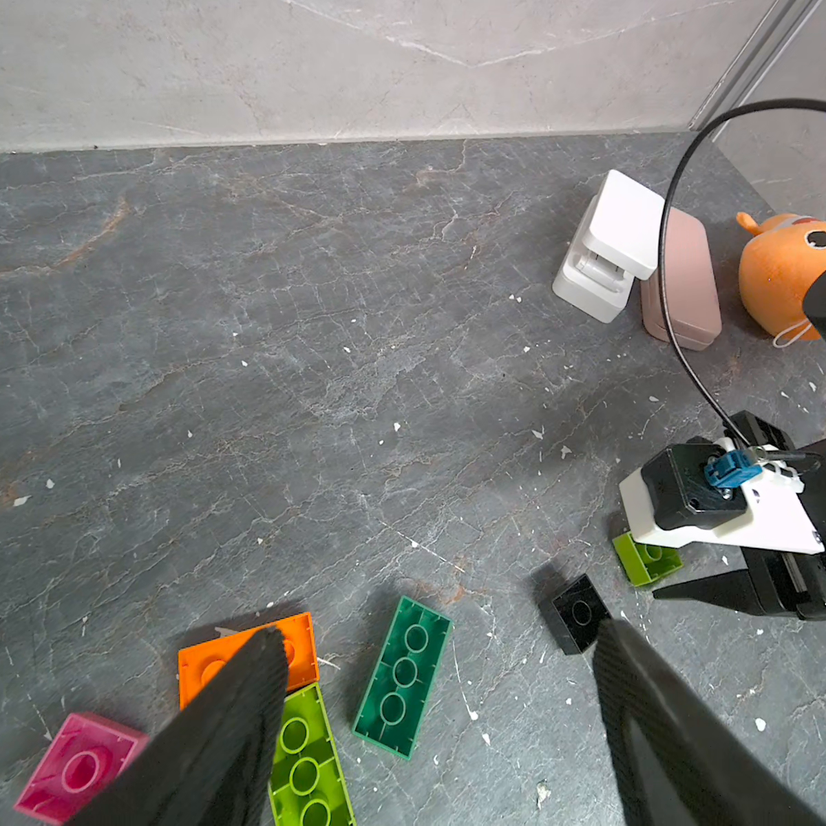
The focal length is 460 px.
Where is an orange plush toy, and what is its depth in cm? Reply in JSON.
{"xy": [774, 276], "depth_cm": 44.2}
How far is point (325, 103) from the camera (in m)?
0.452
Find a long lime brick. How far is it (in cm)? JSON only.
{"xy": [306, 769], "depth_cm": 21.5}
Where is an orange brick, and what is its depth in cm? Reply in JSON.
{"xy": [304, 644], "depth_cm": 24.6}
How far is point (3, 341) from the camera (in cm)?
28.8
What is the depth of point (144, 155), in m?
0.389
